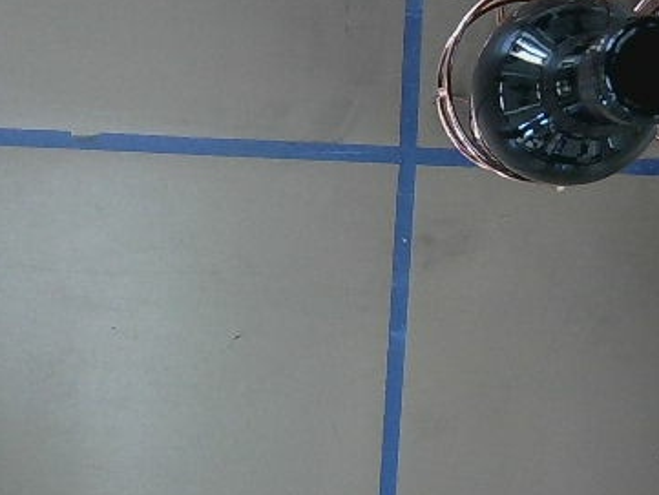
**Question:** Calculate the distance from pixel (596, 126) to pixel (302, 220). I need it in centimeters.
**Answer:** 23.1 centimeters

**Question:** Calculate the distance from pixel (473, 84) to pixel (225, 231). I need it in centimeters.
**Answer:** 21.1 centimeters

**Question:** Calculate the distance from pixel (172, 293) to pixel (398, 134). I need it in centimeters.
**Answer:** 15.9 centimeters

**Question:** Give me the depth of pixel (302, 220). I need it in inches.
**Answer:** 18.9 inches

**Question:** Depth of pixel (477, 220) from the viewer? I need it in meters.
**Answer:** 0.472 meters

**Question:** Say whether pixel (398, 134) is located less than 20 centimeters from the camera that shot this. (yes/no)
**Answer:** No

